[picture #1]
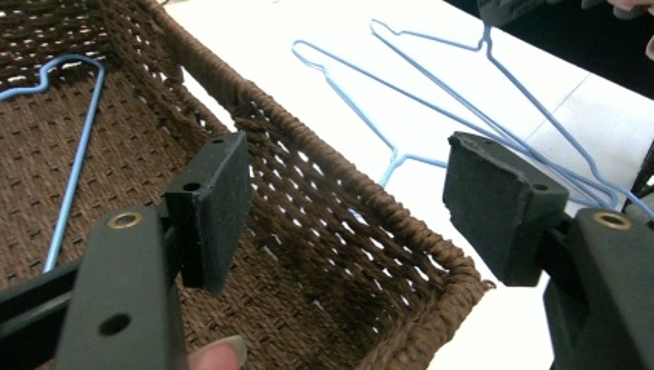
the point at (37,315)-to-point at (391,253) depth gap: 86 mm
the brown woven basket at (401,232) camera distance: 133 mm
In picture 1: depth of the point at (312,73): 393 mm
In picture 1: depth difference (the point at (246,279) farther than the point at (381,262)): 70 mm
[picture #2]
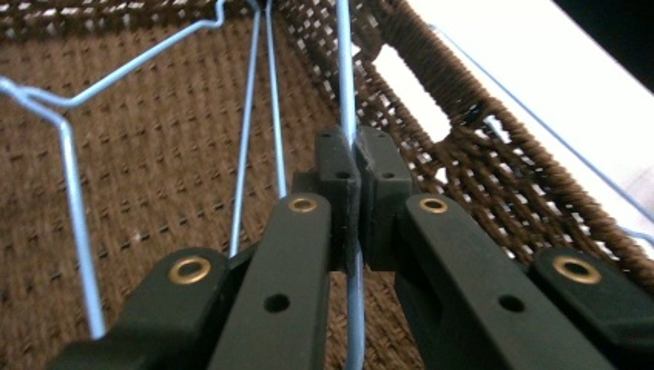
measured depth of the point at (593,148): 400 mm
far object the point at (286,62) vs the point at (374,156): The point at (286,62)
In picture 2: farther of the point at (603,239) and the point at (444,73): The point at (444,73)
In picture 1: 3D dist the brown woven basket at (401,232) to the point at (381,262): 25 mm
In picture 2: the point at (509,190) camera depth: 188 mm
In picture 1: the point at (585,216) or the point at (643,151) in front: The point at (585,216)
